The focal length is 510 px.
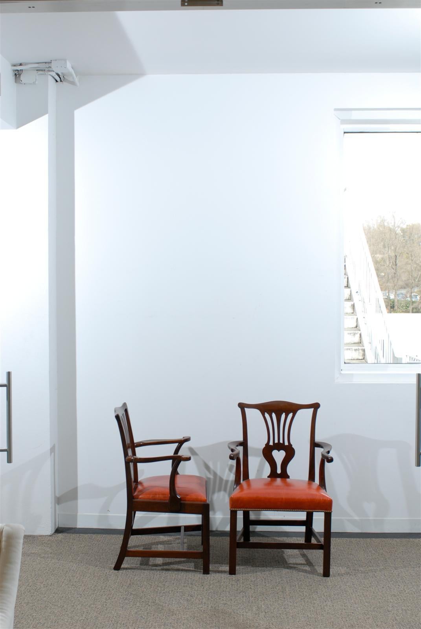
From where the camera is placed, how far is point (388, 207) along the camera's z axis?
3773mm

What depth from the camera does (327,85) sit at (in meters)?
3.58

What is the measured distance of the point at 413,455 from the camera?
3.58m

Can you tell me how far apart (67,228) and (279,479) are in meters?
2.25

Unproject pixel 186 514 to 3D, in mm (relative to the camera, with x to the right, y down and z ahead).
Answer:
(-154, 1306, 3322)

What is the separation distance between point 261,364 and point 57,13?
249 cm

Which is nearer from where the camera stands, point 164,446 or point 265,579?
point 265,579

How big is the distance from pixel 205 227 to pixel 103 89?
122 centimetres

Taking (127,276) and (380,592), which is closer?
(380,592)

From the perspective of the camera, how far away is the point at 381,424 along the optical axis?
141 inches

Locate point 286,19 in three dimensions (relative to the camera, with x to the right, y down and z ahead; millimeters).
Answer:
(427, -1663, 2863)

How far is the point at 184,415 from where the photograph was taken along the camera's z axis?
3605mm

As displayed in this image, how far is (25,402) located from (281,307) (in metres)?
1.90

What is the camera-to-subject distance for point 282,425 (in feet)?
11.6

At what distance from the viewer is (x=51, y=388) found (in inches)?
140

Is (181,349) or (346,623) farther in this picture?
(181,349)

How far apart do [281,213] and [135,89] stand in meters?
1.36

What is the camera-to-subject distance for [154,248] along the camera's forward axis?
3623 millimetres

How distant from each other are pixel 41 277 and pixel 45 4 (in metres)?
1.79

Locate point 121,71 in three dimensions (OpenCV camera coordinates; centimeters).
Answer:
(-62, -170, 355)

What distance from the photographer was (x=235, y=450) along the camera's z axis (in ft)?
10.1
